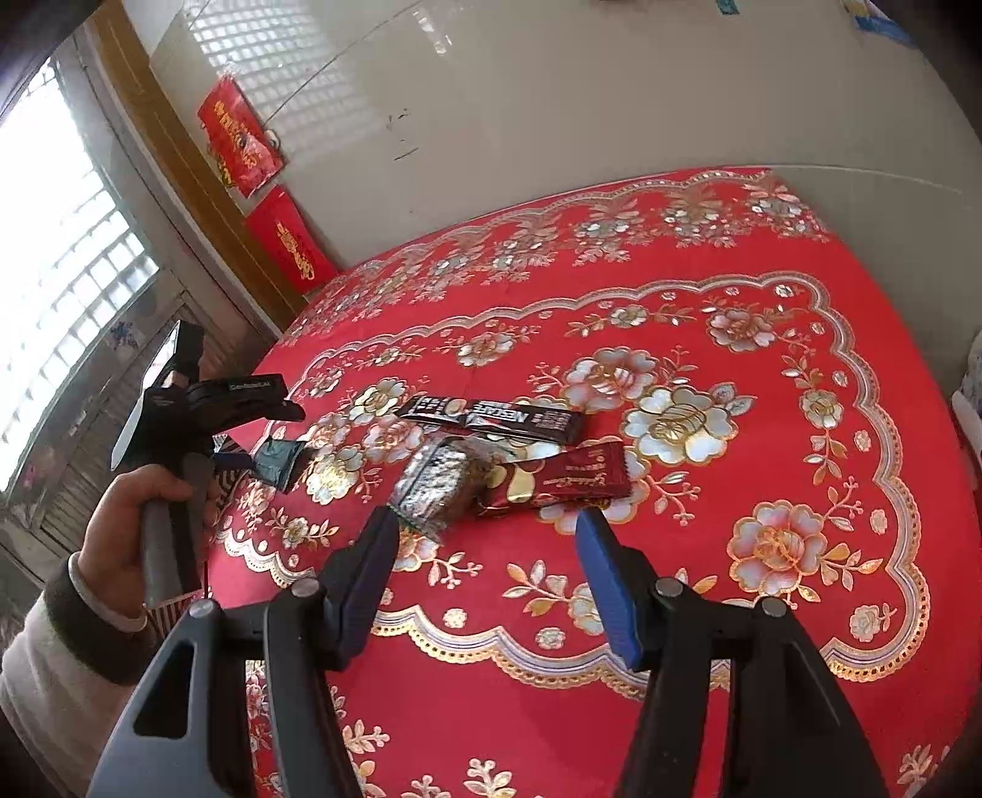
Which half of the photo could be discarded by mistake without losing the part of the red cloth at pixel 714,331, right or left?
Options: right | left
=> left
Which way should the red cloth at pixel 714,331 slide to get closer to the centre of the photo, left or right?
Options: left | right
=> left
